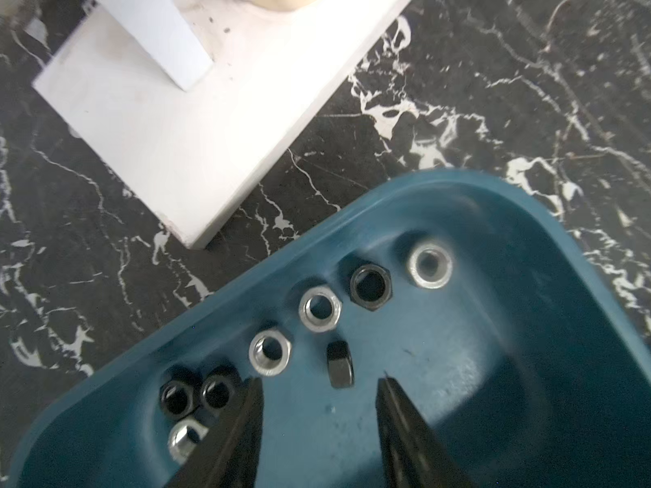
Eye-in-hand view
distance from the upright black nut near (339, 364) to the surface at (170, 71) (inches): 6.9
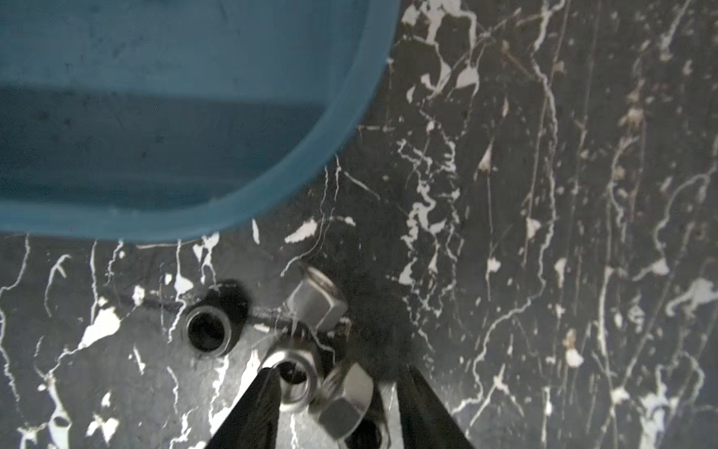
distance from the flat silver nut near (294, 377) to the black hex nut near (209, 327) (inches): 1.6
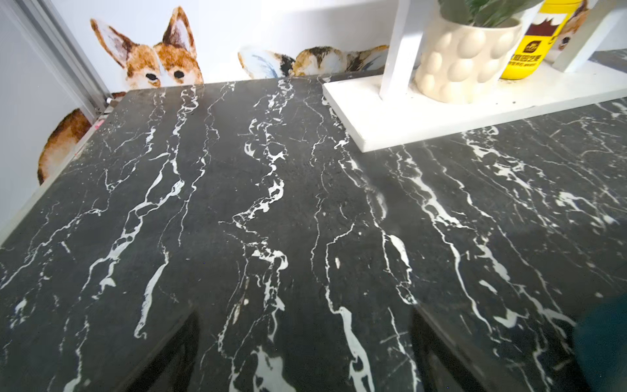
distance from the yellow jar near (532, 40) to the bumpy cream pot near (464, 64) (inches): 5.2
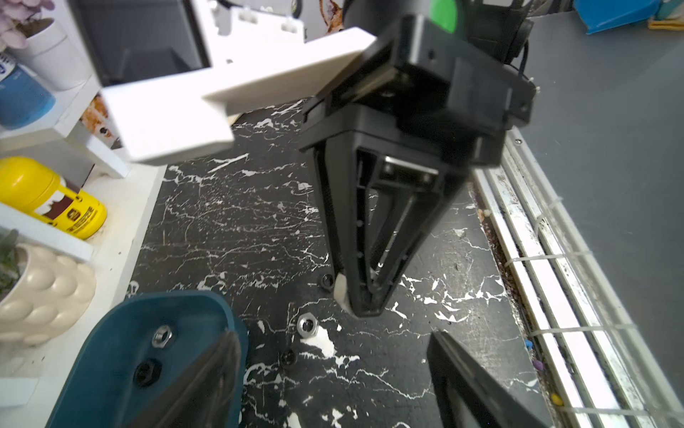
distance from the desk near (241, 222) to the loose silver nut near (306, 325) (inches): 7.1
